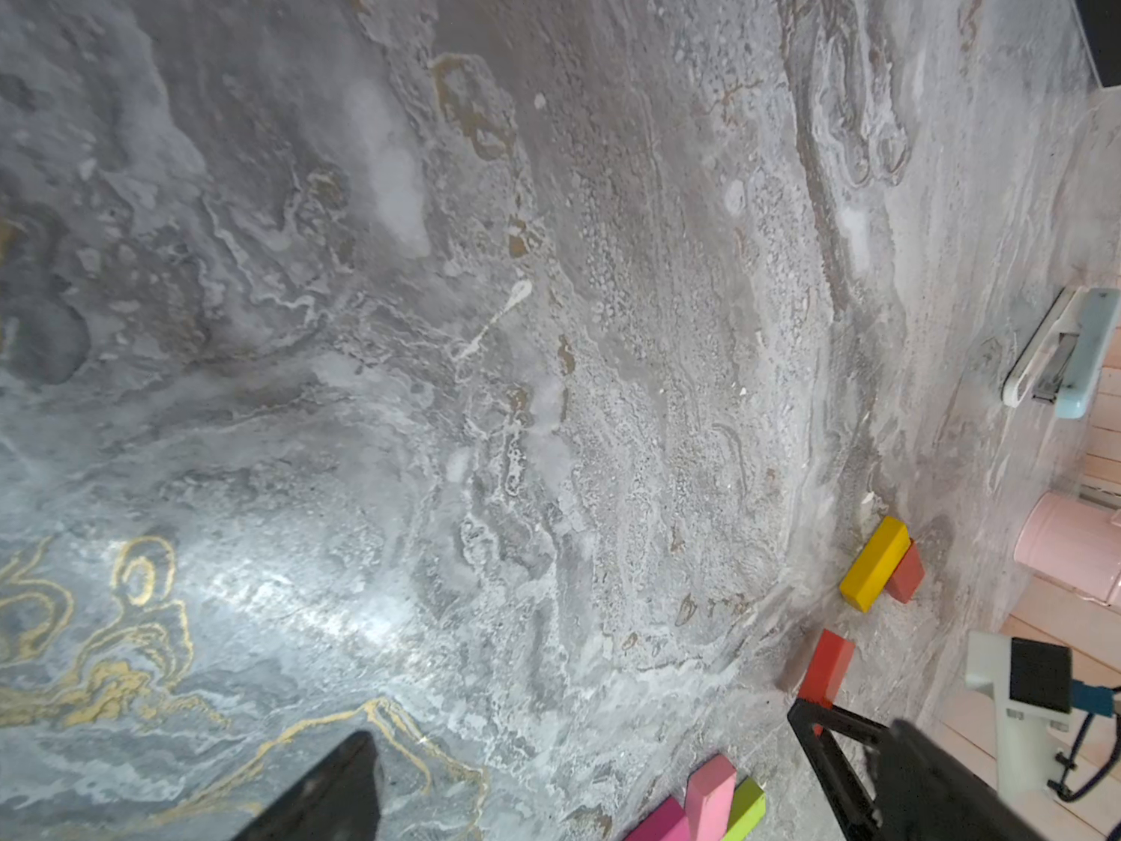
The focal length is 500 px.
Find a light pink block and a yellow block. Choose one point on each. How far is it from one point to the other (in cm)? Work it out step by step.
Light pink block: at (710, 785), depth ≈ 29.8 cm
Yellow block: at (885, 551), depth ≈ 33.4 cm
Offset across the image ≈ 17.3 cm
Depth offset = 33.4 − 29.8 = 3.6 cm
Total distance = √(offset across the image² + depth offset²) = √(17.3² + 3.6²) = 17.7 cm
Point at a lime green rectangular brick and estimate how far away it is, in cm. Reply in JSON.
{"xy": [750, 803], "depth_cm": 34.2}
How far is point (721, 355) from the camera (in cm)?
19.8
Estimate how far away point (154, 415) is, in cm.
10.5
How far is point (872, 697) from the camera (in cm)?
47.4
